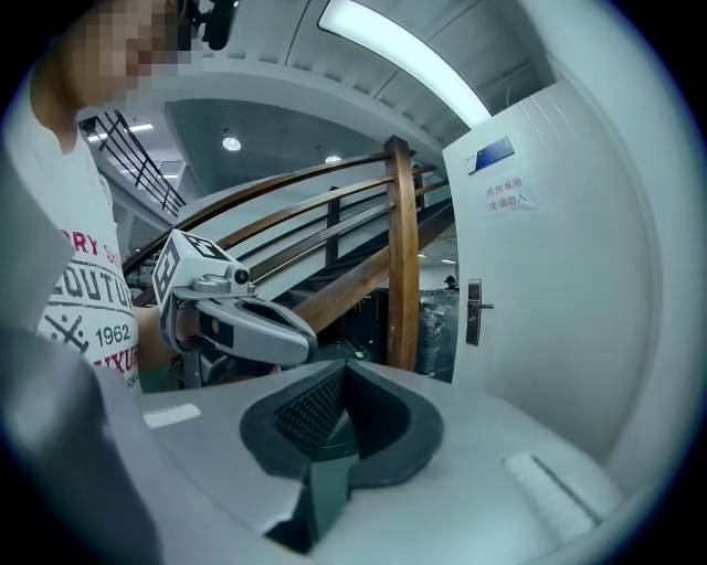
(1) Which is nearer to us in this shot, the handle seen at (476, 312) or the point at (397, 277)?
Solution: the handle seen at (476, 312)
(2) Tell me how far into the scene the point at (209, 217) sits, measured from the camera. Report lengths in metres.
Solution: 0.614 metres
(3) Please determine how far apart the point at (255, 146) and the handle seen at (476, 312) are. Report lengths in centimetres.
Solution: 282.7 centimetres
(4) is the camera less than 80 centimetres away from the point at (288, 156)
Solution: no
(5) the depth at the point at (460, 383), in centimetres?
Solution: 77.7 centimetres
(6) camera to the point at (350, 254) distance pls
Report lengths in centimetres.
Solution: 239.8 centimetres
